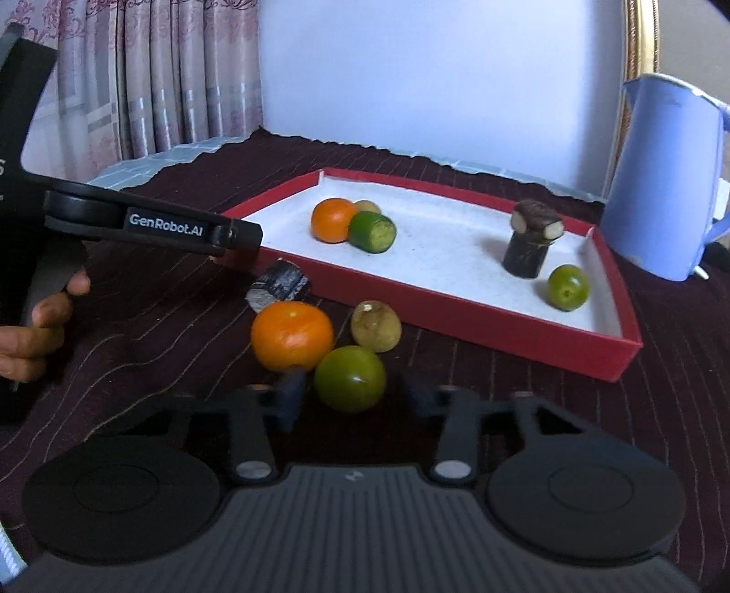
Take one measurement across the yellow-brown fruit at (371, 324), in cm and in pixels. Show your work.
Physical size: about 2.9 cm
Edge pixels: (351, 316), (400, 336)
Size in the image = sqrt((400 - 351)^2 + (336 - 316)^2) = 53 px
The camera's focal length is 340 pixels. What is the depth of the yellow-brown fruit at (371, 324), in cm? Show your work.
Depth = focal length * physical size / size in the image = 340 * 2.9 / 53 = 18.6 cm
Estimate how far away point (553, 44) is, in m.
0.538
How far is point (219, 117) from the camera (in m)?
1.094
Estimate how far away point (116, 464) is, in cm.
4.8
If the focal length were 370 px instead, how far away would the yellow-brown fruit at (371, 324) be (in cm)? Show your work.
Depth = focal length * physical size / size in the image = 370 * 2.9 / 53 = 20.2 cm
